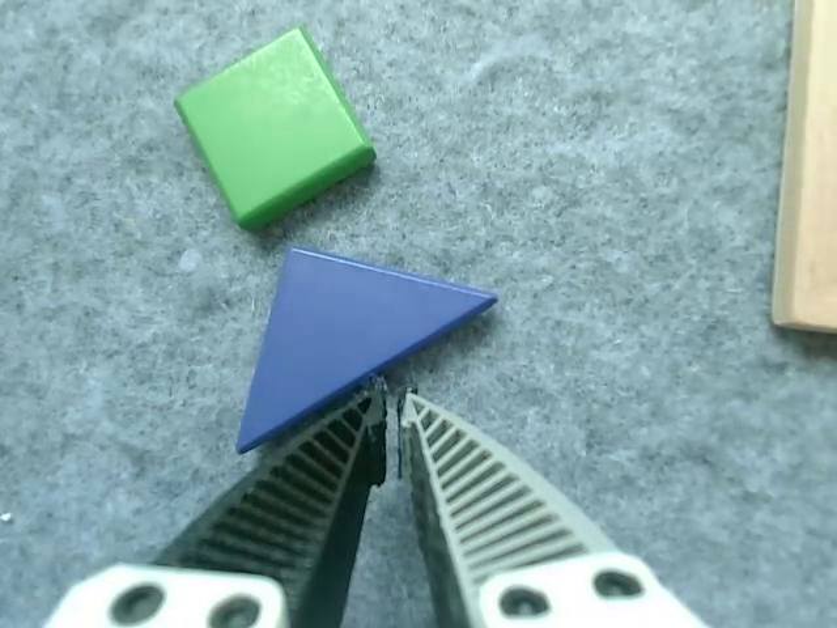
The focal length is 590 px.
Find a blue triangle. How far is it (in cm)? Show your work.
Location: (347, 317)
Opposite edges: (292, 249), (368, 375)
Apparent size = sqrt((368 - 292)^2 + (375 - 249)^2) = 147 px
Actual size ≈ 3.3 cm
Depth = focal length * actual size / apparent size = 590 * 3.3 / 147 = 13.2 cm
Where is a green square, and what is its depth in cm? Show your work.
Location: (277, 131)
Opposite edges: (236, 64), (312, 196)
Apparent size = sqrt((312 - 236)^2 + (196 - 64)^2) = 152 px
Actual size ≈ 3.6 cm
Depth = focal length * actual size / apparent size = 590 * 3.6 / 152 = 14.0 cm
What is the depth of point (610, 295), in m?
0.13
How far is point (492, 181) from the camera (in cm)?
13.7
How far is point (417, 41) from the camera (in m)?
0.14
